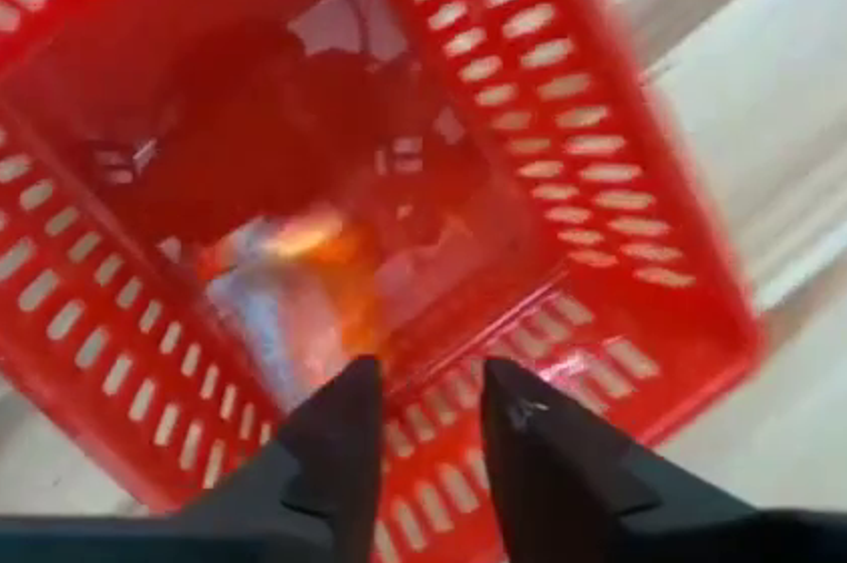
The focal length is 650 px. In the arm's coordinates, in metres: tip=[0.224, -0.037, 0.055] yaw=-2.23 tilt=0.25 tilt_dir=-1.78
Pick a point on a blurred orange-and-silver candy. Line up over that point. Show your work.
Blurred orange-and-silver candy: at (300, 272)
Going straight down, the gripper lands at: (365, 294)
Offset right in the picture ≈ -0.018 m
Offset up in the picture ≈ 0.008 m
Picture right, in the arm's axes = (cos(yaw), sin(yaw)) = (cos(-2.23), sin(-2.23)) = (-0.612, -0.790)
Picture up, in the arm's axes = (-sin(yaw), cos(yaw)) = (0.790, -0.612)
Move = offset right × picture right + offset up × picture up = -0.018 × (-0.612, -0.790) + 0.008 × (0.790, -0.612) = (0.017, 0.009) m
Target = tip + move = (0.224, -0.037) + (0.017, 0.009) = (0.241, -0.028) m
Length of the move = √(0.017² + 0.009²) = 0.019 m
Lined up before moving (within 0.02 m)? 0.019 < 0.02, so yes
